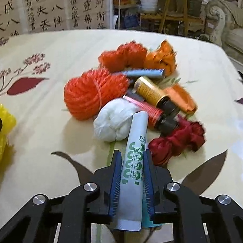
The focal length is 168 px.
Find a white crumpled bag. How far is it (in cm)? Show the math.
Location: (113, 123)
Opposite edges: (103, 141), (128, 101)
Size in pixels = √((128 − 103)² + (141 − 101)²) = 47 px
Physical size ≈ 4.8 cm
Depth = focal length × physical size ÷ size in pixels = 168 × 4.8 ÷ 47 = 17.2 cm
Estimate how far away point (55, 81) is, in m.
0.256
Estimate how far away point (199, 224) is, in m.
0.052
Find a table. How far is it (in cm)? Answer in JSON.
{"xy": [240, 144], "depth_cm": 17.5}
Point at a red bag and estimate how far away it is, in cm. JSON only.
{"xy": [175, 139], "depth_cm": 15.4}
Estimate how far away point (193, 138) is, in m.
0.154
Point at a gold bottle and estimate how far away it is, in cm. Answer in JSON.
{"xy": [151, 90], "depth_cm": 20.9}
